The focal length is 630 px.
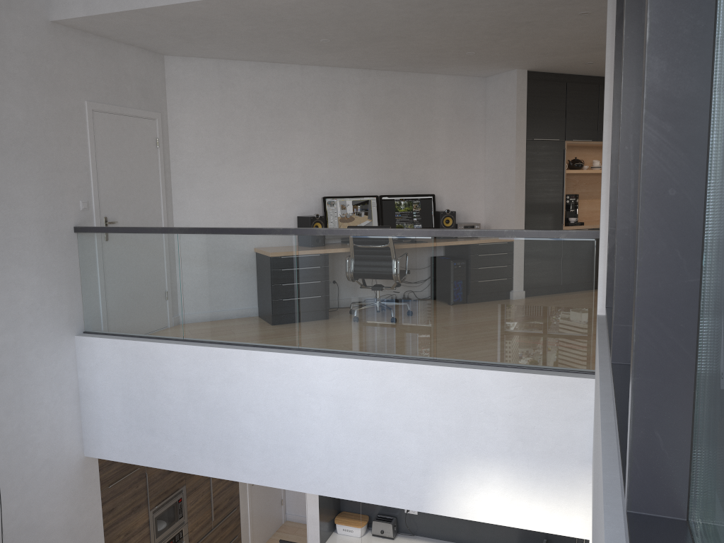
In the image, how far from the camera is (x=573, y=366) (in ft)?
13.0

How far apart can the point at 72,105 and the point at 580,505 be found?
4821mm

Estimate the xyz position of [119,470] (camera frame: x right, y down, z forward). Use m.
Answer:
(-2.22, 1.83, 5.76)

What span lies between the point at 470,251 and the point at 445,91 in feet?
13.2

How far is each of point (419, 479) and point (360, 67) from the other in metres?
4.58

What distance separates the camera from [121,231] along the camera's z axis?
5.00 meters

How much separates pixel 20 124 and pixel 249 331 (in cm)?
228

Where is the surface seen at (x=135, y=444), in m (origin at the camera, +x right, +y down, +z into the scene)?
(-1.86, 1.42, 5.14)

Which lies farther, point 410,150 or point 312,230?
point 410,150

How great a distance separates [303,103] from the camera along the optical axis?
6.83 m

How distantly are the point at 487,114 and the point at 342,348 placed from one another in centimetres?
448

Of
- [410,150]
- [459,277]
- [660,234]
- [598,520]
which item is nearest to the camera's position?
[660,234]

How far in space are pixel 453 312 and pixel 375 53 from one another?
3.24 m

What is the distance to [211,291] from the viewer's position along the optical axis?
15.8 ft

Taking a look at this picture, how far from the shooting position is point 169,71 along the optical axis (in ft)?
20.4

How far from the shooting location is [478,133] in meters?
7.82

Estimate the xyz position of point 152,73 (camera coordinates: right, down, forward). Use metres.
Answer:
(-2.01, -1.90, 6.02)

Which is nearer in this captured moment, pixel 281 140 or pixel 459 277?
pixel 459 277

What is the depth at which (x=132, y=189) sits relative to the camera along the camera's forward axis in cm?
580

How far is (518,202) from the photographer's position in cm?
745

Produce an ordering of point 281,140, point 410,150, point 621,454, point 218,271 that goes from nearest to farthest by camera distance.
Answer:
1. point 621,454
2. point 218,271
3. point 281,140
4. point 410,150

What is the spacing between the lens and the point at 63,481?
16.8 ft

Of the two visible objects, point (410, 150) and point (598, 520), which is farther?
point (410, 150)
